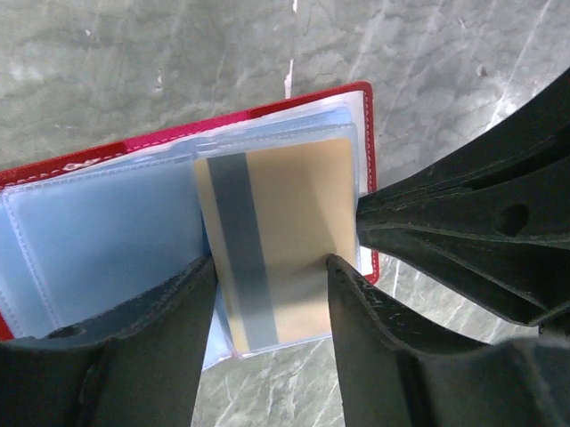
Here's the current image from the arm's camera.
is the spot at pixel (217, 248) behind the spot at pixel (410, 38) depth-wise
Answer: Nope
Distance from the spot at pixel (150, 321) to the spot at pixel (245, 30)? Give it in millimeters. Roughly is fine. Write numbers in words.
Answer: One hundred two millimetres
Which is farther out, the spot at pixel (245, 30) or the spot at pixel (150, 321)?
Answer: The spot at pixel (245, 30)
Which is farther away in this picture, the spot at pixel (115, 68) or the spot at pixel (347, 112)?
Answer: The spot at pixel (347, 112)
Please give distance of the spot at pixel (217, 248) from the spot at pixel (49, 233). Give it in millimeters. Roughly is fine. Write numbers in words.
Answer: Fifty-three millimetres
